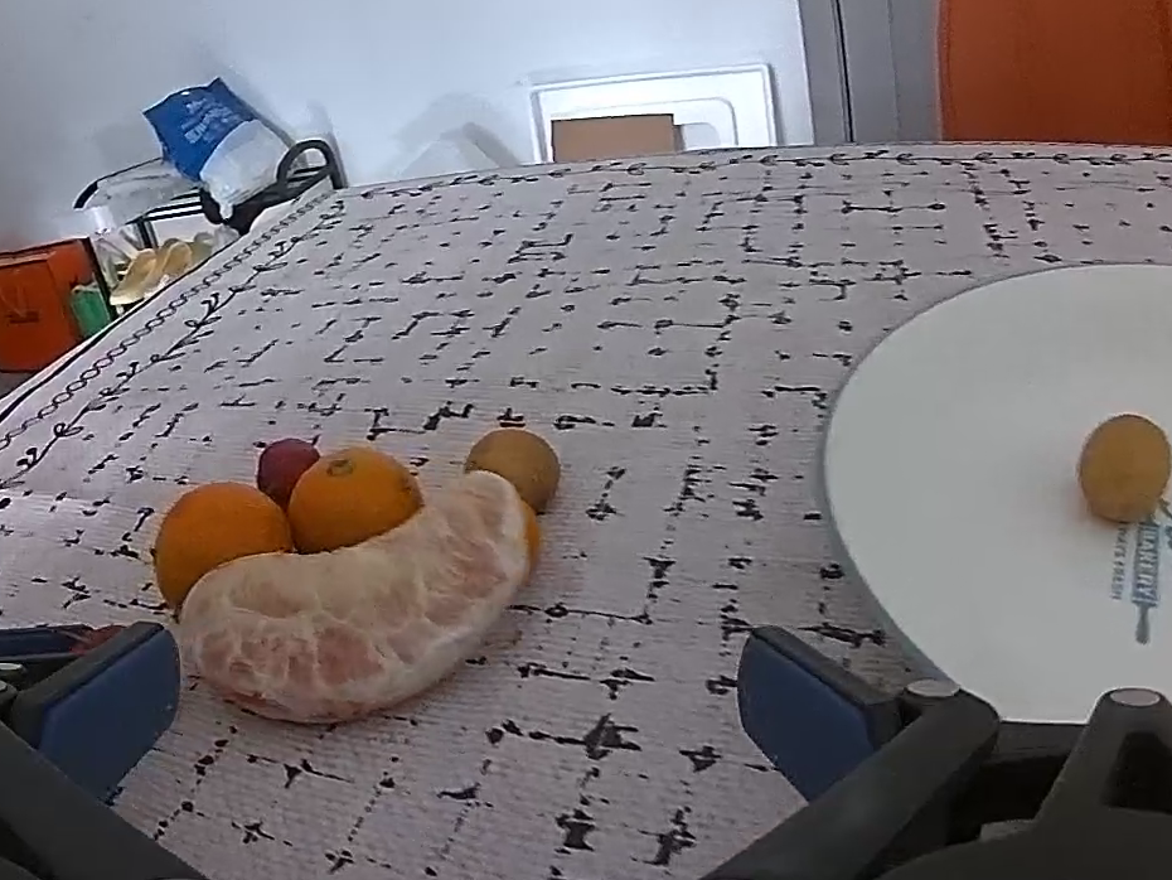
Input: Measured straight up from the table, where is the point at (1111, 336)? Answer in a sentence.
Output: Measured up from the table, the point at (1111, 336) is at 2.4 cm.
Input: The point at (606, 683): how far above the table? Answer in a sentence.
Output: The point at (606, 683) is 0.0 cm above the table.
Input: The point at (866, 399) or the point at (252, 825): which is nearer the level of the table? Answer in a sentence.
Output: Of the point at (866, 399) and the point at (252, 825), the point at (252, 825) is lower.
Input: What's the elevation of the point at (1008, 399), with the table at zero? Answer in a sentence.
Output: The point at (1008, 399) is 1.7 cm above the table.
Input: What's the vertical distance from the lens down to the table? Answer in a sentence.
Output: The lens's height over the table is 16.1 cm.
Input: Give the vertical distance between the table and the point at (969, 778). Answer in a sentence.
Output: Measured up from the table, the point at (969, 778) is at 8.6 cm.
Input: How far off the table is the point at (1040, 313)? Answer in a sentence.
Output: Measured up from the table, the point at (1040, 313) is at 3.1 cm.
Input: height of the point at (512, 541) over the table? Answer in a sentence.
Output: Relative to the table, the height of the point at (512, 541) is 2.3 cm.
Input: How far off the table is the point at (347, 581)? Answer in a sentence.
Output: Measured up from the table, the point at (347, 581) is at 2.4 cm.
